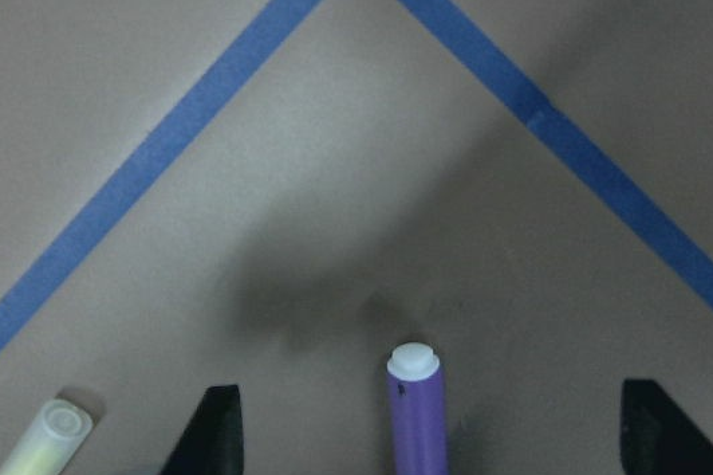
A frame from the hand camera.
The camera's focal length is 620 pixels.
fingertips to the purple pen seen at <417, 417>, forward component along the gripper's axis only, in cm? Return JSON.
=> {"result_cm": 1.5}
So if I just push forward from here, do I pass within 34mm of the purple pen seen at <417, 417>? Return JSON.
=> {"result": true}
